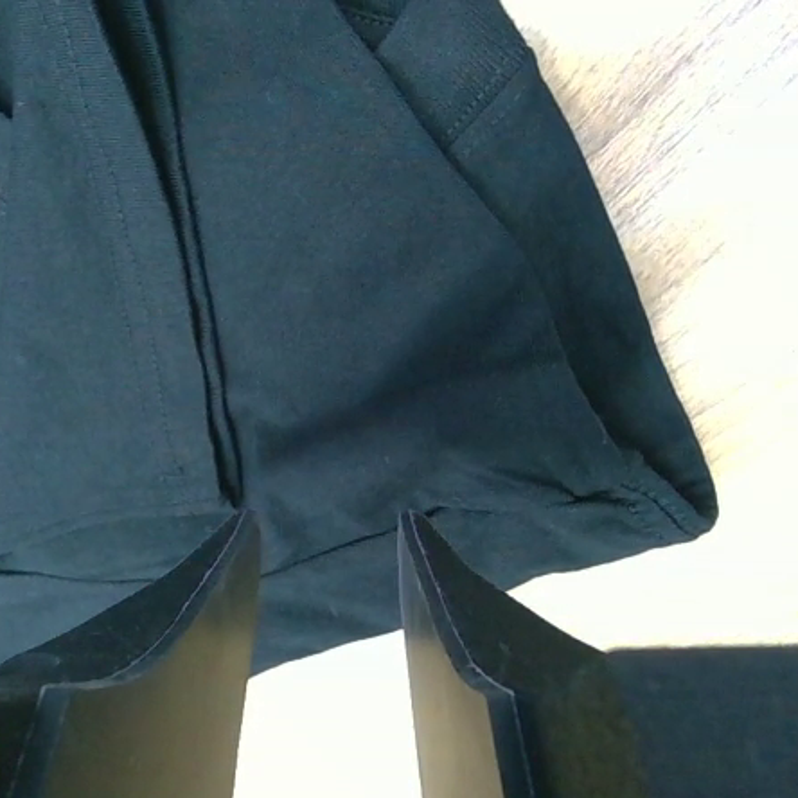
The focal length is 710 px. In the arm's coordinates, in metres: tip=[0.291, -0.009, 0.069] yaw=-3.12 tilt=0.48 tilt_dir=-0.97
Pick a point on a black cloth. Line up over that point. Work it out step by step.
Black cloth: pixel (315, 270)
Spot straight below the gripper: (380, 431)
Gap right in the picture: about -0.019 m
Gap up in the picture: about 0.040 m
Picture right, in the arm's axes = (cos(yaw), sin(yaw)) = (cos(-3.12), sin(-3.12)) = (-1.000, -0.022)
Picture up, in the arm's axes = (-sin(yaw), cos(yaw)) = (0.022, -1.000)
Move = gap right * picture right + gap up * picture up = -0.019 * (-1.000, -0.022) + 0.040 * (0.022, -1.000) = (0.020, -0.040) m
New position = tip + move = (0.291, -0.009) + (0.020, -0.040) = (0.311, -0.049) m
Distance to move = sqrt(0.020^2 + (-0.040)^2) = 0.045 m
Lined up already (within 0.02 m)? 0.045 >= 0.02, so no
